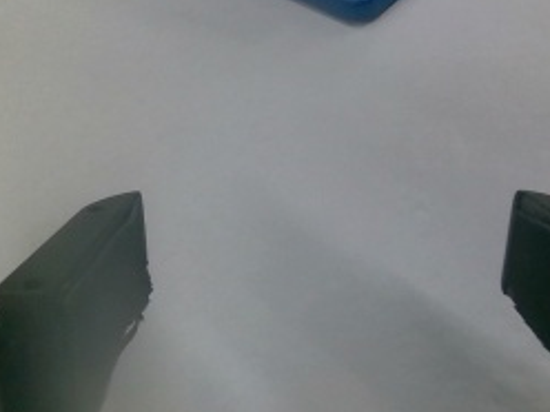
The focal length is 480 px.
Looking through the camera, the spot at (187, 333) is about 14.0 centimetres away.
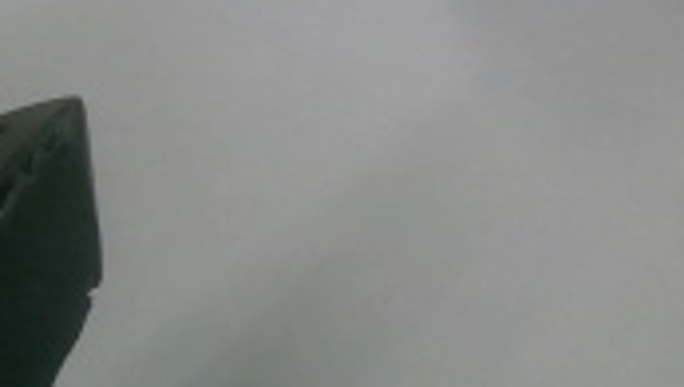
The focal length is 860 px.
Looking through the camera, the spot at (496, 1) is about 21.0 centimetres away.
